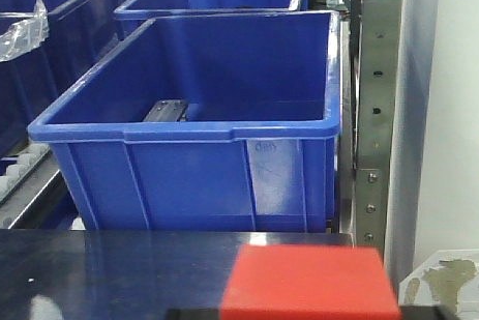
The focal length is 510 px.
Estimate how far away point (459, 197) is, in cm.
79.6
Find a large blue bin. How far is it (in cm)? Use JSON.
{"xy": [247, 166], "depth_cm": 57.4}
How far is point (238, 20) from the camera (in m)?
0.920
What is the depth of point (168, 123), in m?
0.565
